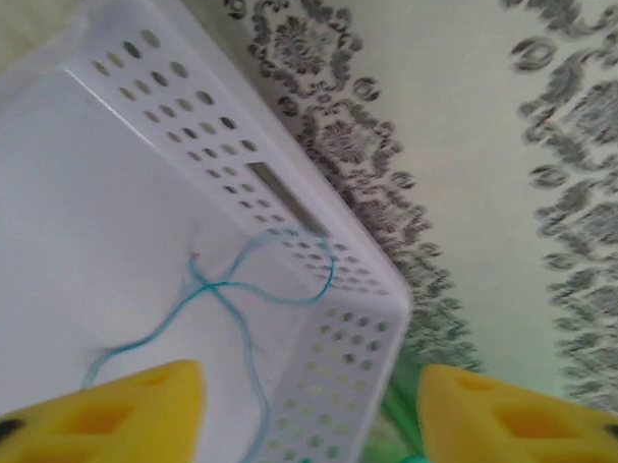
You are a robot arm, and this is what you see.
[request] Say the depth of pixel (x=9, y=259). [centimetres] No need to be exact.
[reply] 18 cm
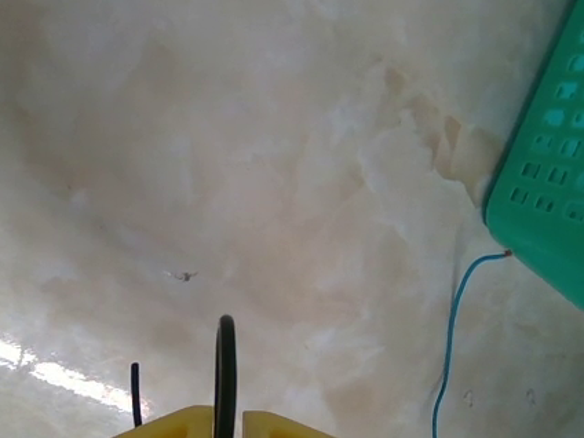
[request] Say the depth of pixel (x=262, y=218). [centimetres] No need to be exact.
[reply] 19 cm
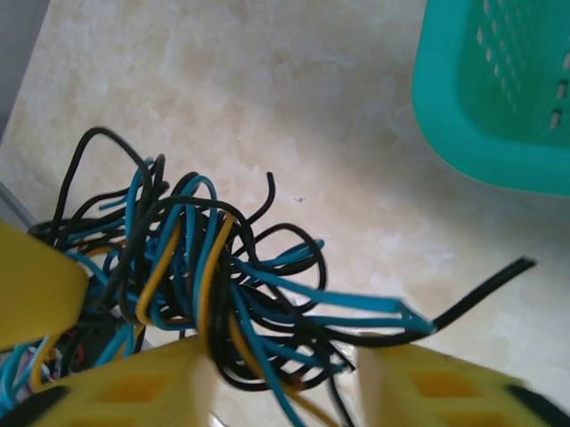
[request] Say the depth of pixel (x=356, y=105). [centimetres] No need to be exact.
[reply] 23 cm
